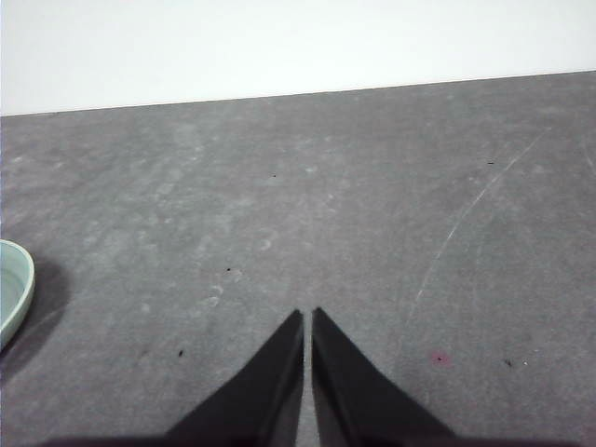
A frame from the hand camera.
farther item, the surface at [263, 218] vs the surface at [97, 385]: surface at [263, 218]
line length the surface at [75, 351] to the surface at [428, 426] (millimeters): 274
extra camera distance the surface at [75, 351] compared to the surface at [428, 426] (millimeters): 208
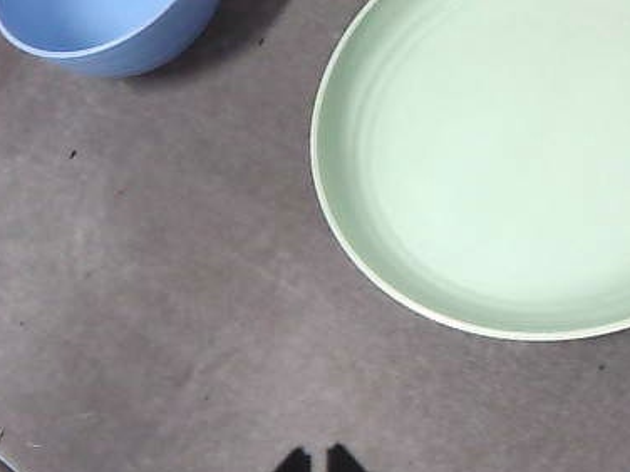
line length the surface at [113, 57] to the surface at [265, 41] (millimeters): 83
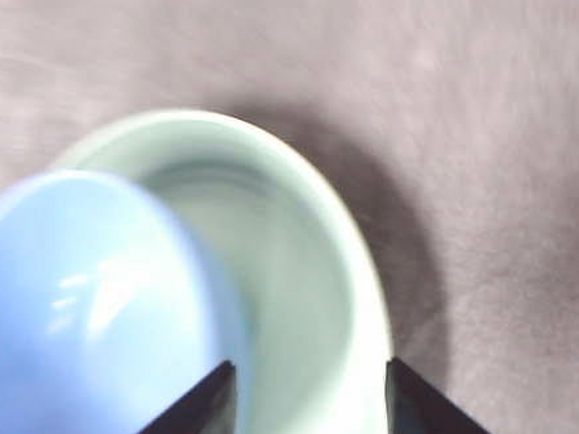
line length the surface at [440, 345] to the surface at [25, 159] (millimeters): 243
